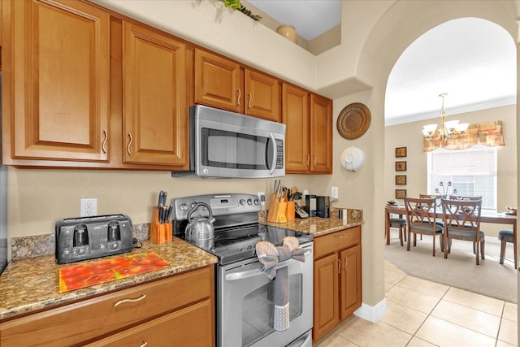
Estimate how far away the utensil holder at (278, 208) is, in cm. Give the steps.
Edge pixels: (276, 194), (275, 223)
Actual span ≈ 26.3 cm
Span in pixels = √((276 - 275)² + (223 - 194)²) = 29 px
Focal length ≈ 240 px
Distance from the camera = focal length · actual span / span in pixels = 240 · 26.3 / 29 = 217.7 cm
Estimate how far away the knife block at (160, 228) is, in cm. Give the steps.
Edge pixels: (157, 206), (156, 243)
Actual span ≈ 24.1 cm
Span in pixels = √((157 - 156)² + (243 - 206)²) = 37 px
Distance from the camera = focal length · actual span / span in pixels = 240 · 24.1 / 37 = 156.3 cm
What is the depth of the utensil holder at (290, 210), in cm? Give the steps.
Edge pixels: (290, 200), (290, 221)
Actual span ≈ 19.8 cm
Span in pixels = 221 - 200 = 21 px
Distance from the camera = focal length · actual span / span in pixels = 240 · 19.8 / 21 = 226.3 cm
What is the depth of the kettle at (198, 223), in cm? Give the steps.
Edge pixels: (199, 202), (199, 241)
Actual span ≈ 25.7 cm
Span in pixels = 241 - 202 = 39 px
Distance from the camera = focal length · actual span / span in pixels = 240 · 25.7 / 39 = 158.2 cm
